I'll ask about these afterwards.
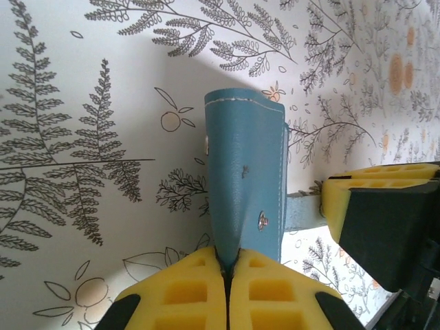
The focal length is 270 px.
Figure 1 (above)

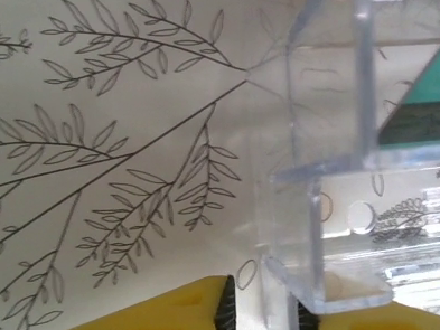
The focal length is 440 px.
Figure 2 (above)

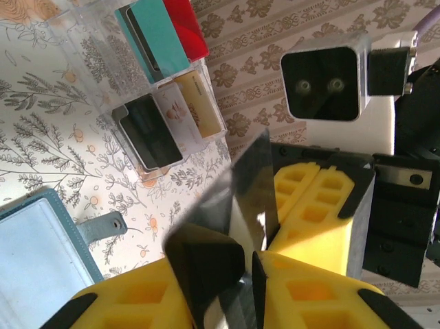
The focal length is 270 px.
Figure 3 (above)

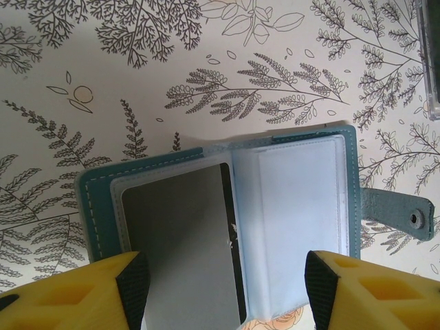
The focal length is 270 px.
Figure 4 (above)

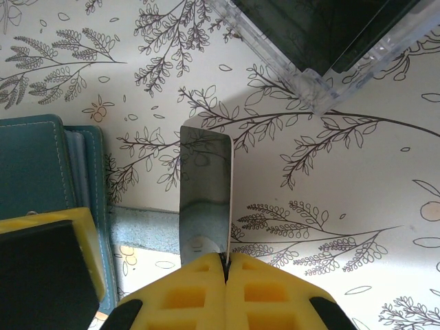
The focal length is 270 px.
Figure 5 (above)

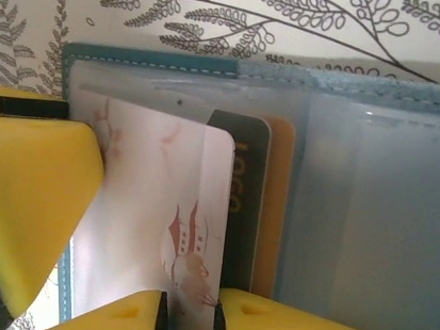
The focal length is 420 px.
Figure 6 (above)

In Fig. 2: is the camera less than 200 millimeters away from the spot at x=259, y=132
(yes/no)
Yes
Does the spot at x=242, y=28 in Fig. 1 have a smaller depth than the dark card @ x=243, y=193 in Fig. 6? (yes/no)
No
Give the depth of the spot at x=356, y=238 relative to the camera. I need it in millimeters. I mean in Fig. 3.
117 millimeters
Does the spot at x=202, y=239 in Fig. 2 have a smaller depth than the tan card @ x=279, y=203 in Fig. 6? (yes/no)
No
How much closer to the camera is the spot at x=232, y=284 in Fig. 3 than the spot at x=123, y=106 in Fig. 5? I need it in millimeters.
47 millimeters
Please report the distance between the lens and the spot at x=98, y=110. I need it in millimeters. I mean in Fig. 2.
111 millimeters
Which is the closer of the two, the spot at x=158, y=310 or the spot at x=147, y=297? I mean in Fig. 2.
The spot at x=158, y=310
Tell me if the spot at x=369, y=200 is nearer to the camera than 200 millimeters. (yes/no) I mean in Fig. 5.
Yes
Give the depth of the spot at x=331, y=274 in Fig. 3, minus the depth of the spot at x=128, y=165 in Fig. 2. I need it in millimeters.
-43 millimeters
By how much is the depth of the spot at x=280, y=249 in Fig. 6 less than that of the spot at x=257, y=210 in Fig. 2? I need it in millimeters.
23 millimeters
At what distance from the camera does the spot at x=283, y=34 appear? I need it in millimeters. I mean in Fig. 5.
103 millimeters
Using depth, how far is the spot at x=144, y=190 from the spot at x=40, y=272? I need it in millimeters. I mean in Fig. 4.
66 millimeters
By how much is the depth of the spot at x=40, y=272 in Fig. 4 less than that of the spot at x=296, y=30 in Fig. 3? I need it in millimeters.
540 millimeters
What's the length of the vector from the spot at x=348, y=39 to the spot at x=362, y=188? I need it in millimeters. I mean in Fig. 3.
73 millimeters
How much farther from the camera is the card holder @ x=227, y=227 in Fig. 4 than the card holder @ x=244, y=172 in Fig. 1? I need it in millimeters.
49 millimeters
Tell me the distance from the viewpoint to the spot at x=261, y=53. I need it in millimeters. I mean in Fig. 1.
134 millimeters
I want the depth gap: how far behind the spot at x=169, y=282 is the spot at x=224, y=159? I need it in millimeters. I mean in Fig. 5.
31 millimeters
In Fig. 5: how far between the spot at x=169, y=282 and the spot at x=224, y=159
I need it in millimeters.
48 millimeters
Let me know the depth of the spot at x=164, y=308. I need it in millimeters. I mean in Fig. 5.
60 millimeters
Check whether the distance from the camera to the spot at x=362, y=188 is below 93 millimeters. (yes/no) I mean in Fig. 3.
No
